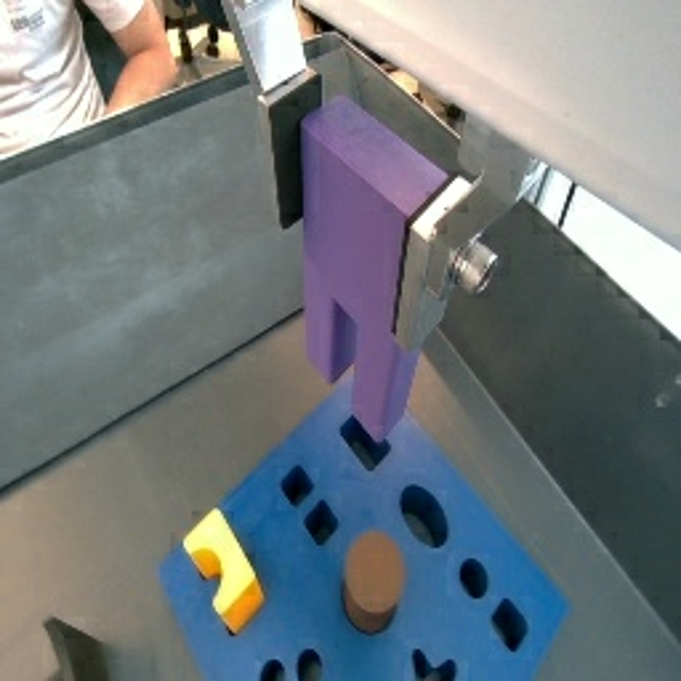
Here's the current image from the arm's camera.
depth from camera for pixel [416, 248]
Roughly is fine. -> 0.11m
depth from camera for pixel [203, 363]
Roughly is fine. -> 0.47m
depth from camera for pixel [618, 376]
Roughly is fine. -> 0.35m
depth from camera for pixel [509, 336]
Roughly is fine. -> 0.42m
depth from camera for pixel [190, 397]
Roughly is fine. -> 0.46m
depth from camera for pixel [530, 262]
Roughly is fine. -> 0.39m
